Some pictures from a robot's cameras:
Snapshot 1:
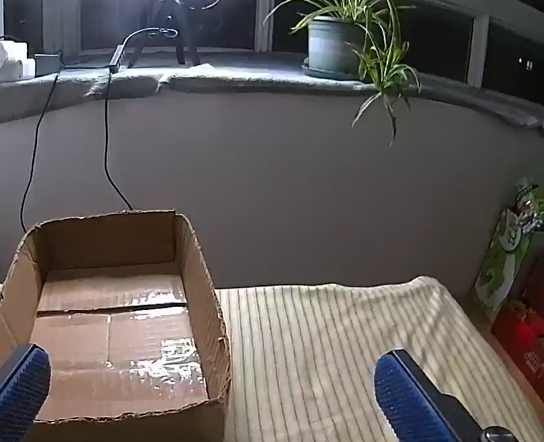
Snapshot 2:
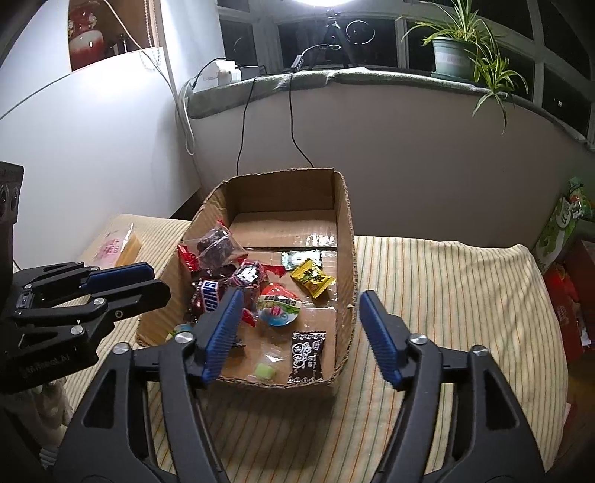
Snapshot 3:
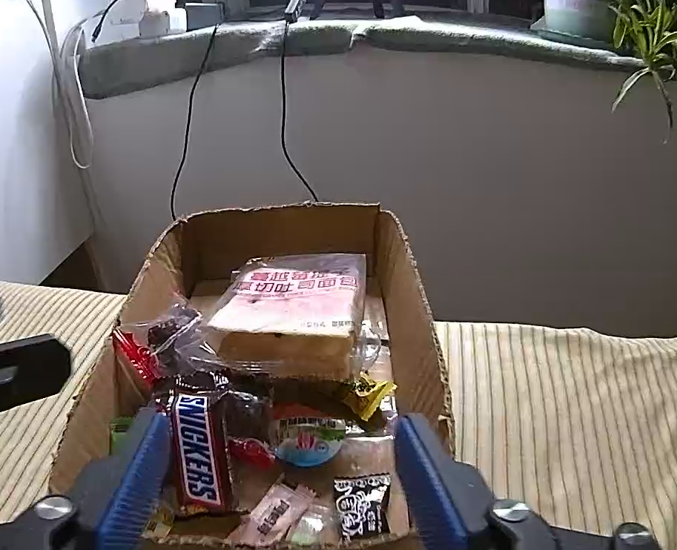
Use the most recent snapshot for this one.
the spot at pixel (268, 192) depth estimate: 625 millimeters
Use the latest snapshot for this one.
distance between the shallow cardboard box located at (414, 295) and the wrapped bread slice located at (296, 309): 72 millimeters
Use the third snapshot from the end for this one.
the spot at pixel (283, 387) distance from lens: 297 millimeters
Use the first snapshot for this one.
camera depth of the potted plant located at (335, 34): 633 millimeters
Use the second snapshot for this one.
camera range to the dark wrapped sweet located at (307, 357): 163 millimeters
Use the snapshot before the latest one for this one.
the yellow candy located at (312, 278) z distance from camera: 227 millimeters
